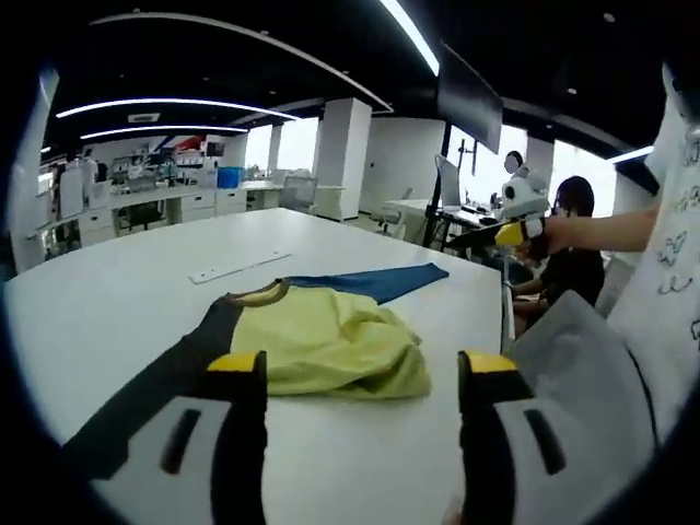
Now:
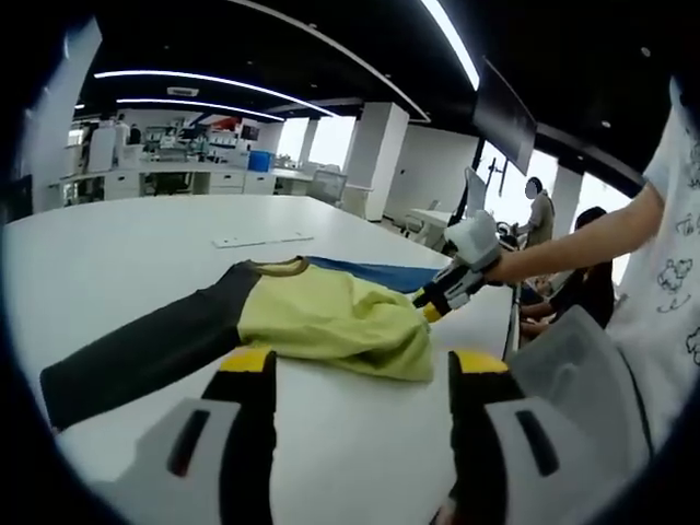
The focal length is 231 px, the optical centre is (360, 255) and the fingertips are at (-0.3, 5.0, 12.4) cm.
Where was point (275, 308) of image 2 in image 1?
[261, 344]
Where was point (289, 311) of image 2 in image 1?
[276, 344]
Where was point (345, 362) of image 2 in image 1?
[340, 391]
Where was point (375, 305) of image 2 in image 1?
[363, 324]
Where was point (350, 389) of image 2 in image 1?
[348, 418]
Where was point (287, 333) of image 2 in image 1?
[278, 370]
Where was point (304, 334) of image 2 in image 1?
[296, 370]
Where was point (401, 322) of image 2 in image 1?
[391, 342]
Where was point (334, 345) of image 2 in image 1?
[327, 376]
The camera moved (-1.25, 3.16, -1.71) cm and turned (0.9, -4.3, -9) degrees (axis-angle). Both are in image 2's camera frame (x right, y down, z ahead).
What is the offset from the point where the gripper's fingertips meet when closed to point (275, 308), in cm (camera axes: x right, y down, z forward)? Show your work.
In image 1: (261, 344)
Lens distortion: too large to triangulate
Depth by eye ≈ 31.9 cm
Right of the camera ≈ -12.7 cm
Down from the camera ≈ 8.0 cm
Offset = (right, down, depth) − fingertips = (-12.7, 8.0, 31.9) − (-0.3, 5.0, 12.4) = (-12.4, 3.0, 19.5) cm
Between the fingers? no
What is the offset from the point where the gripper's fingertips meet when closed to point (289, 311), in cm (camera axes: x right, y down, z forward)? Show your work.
In image 1: (276, 344)
Lens distortion: too large to triangulate
Depth by eye ≈ 32.4 cm
Right of the camera ≈ -10.6 cm
Down from the camera ≈ 8.3 cm
Offset = (right, down, depth) − fingertips = (-10.6, 8.3, 32.4) − (-0.3, 5.0, 12.4) = (-10.3, 3.3, 20.0) cm
Between the fingers? no
